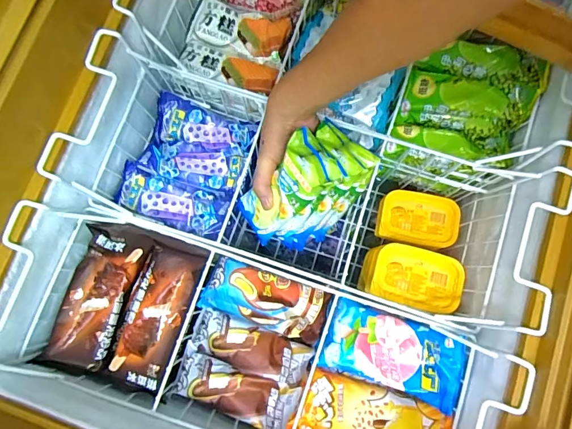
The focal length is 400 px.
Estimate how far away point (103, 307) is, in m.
0.529
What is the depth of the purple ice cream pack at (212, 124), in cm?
61.6
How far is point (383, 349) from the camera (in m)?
0.498
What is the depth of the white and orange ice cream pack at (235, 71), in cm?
60.8
